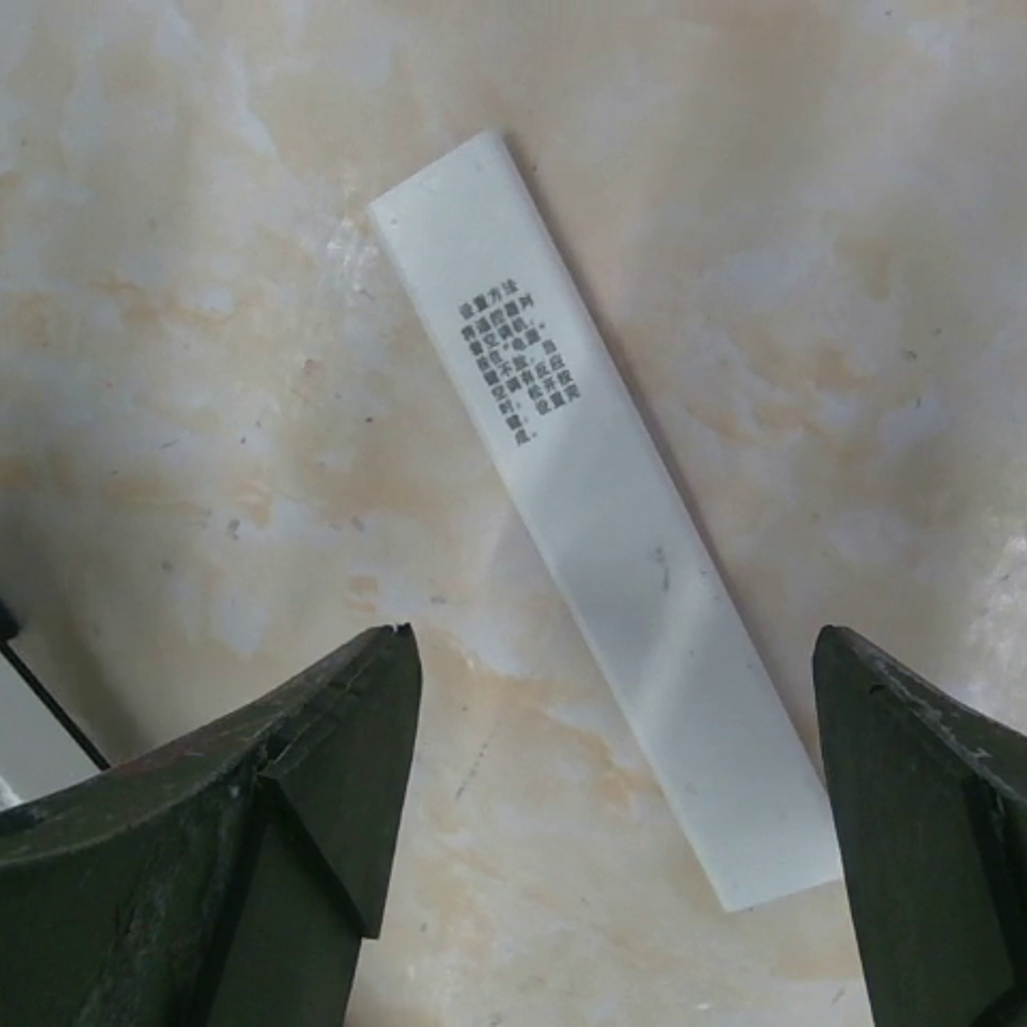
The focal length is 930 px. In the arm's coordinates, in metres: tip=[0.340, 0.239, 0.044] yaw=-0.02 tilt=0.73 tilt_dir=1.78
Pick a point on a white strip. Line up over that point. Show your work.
White strip: at (471, 251)
Spot straight below the gripper: (641, 605)
Error right in the picture: about -0.029 m
Error up in the picture: about 0.065 m
Picture right, in the arm's axes = (cos(yaw), sin(yaw)) = (cos(-0.02), sin(-0.02)) = (1.000, -0.020)
Picture up, in the arm's axes = (-sin(yaw), cos(yaw)) = (0.020, 1.000)
Move = error right * picture right + error up * picture up = -0.029 * (1.000, -0.020) + 0.065 * (0.020, 1.000) = (-0.028, 0.066) m
New position = tip + move = (0.340, 0.239) + (-0.028, 0.066) = (0.312, 0.305) m
Length of the move = sqrt((-0.028)^2 + 0.066^2) = 0.072 m
Lined up to begin with (within 0.02 m)? 0.072 >= 0.02, so no
